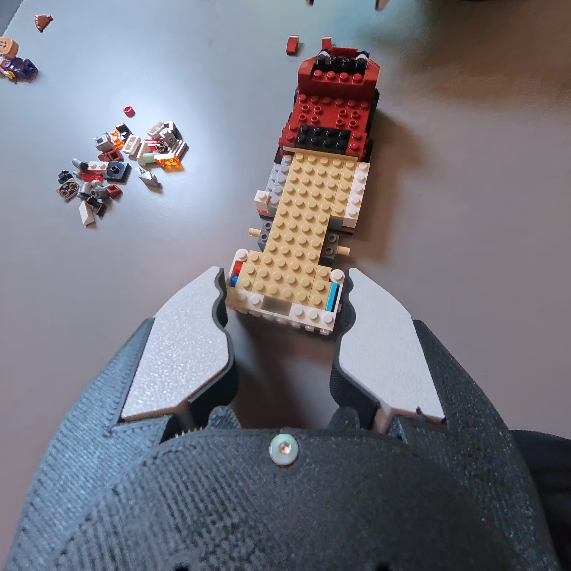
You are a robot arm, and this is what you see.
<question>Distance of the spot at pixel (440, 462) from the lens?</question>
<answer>around 5.2 cm</answer>
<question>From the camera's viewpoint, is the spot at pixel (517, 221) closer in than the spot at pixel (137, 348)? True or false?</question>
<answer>false</answer>
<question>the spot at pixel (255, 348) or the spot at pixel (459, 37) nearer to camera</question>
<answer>the spot at pixel (255, 348)</answer>
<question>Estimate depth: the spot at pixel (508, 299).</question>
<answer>around 13.8 cm</answer>
